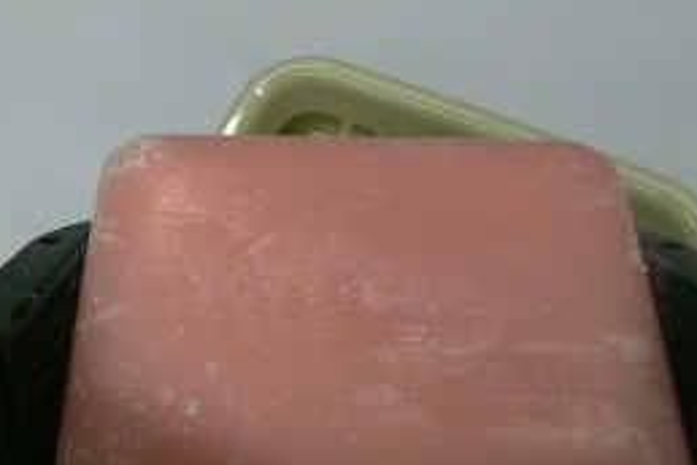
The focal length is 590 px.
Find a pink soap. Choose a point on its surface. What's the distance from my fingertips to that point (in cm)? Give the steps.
Where the fingertips would meet: pixel (348, 266), depth ≈ 11.2 cm
Pink soap: pixel (368, 352), depth ≈ 6.8 cm
Ahead = object depth − fingertip depth = 6.8 − 11.2 = -4.4 cm
Right of the fingertips ≈ -0.1 cm
Down from the fingertips ≈ 0.7 cm
Distance = √(ahead² + right² + down²) = √((-4.4)² + (-0.1)² + 0.7²) = 4.5 cm
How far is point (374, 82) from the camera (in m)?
0.153
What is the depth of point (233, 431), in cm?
6.5
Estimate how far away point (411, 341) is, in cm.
6.9
